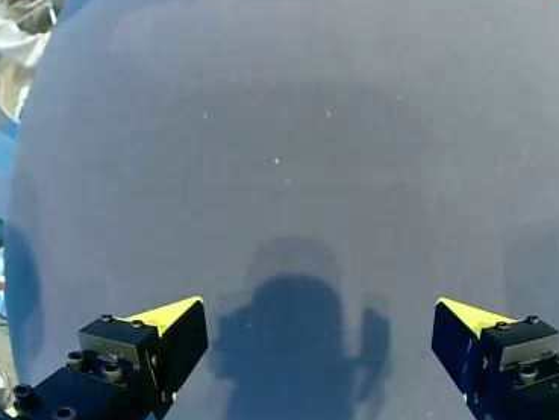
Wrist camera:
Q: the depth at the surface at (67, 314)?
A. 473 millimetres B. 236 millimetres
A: B. 236 millimetres
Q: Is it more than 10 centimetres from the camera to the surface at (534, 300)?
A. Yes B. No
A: A. Yes
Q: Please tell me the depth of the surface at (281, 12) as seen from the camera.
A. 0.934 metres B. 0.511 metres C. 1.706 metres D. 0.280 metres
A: D. 0.280 metres
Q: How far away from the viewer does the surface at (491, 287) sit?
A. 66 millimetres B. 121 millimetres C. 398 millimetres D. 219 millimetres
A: D. 219 millimetres
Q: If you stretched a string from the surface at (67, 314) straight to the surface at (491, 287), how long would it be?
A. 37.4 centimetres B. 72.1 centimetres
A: A. 37.4 centimetres
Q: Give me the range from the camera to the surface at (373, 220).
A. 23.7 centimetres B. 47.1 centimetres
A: A. 23.7 centimetres
